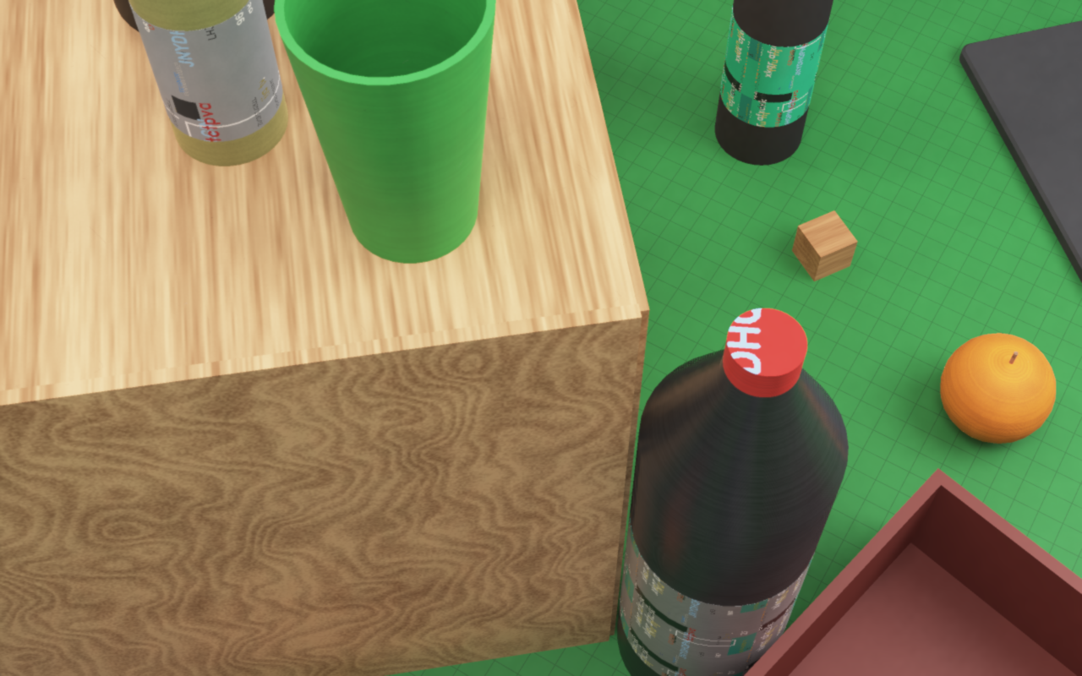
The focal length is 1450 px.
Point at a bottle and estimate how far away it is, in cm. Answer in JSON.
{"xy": [727, 503], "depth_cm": 58.0}
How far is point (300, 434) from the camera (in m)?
0.555
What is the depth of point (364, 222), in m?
0.517
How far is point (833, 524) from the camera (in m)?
0.842
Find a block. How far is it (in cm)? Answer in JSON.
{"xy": [824, 246], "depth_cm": 91.3}
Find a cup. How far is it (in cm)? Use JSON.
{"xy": [397, 123], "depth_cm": 45.5}
